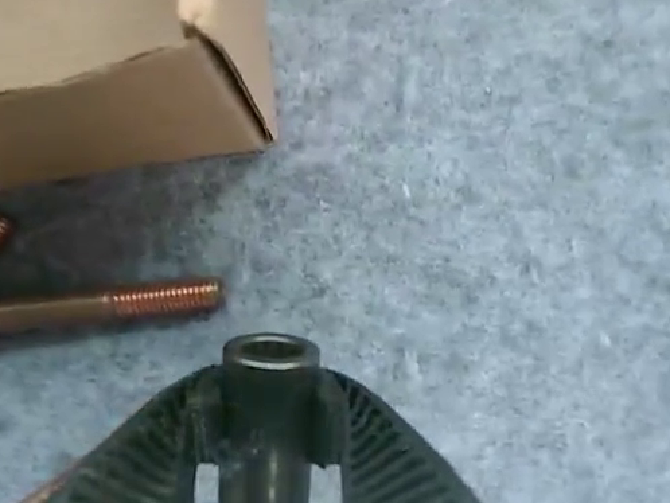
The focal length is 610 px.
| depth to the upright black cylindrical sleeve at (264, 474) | 11.1 centimetres |
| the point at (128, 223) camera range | 16.4 centimetres |
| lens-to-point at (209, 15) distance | 9.6 centimetres |
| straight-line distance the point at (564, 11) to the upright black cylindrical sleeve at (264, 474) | 13.3 centimetres |
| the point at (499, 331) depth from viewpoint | 15.3 centimetres |
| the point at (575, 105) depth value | 15.7 centimetres |
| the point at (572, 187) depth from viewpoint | 15.5 centimetres |
